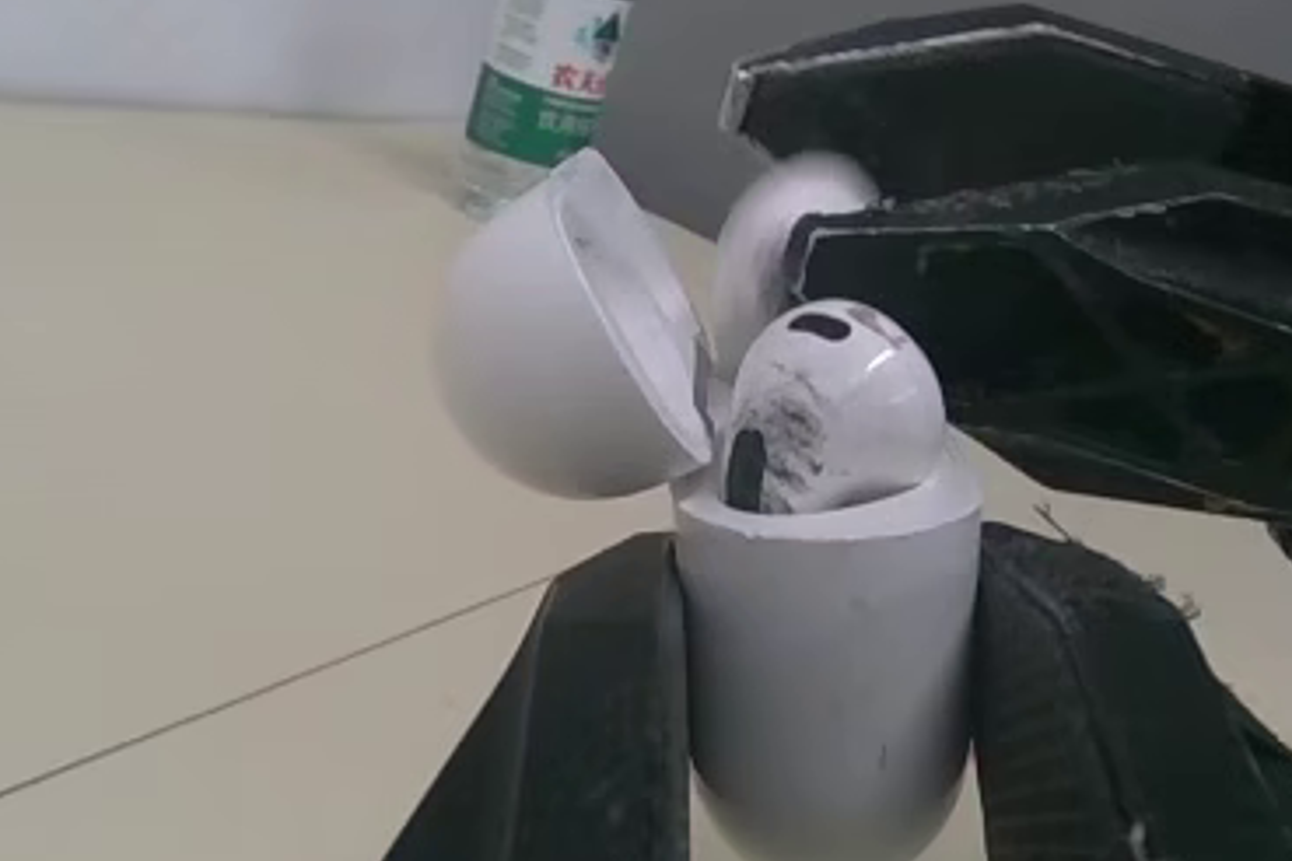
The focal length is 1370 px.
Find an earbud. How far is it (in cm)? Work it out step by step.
Pixel: (838, 400)
Edge pixels: (733, 407), (943, 407)
Size in the image = 943 - 733 = 210 px
Physical size ≈ 1.3 cm
Distance = focal length · physical size / size in the image = 1370 · 1.3 / 210 = 8.5 cm
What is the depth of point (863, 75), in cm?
11.5
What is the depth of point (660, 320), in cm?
9.0
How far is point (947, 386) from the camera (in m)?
0.098
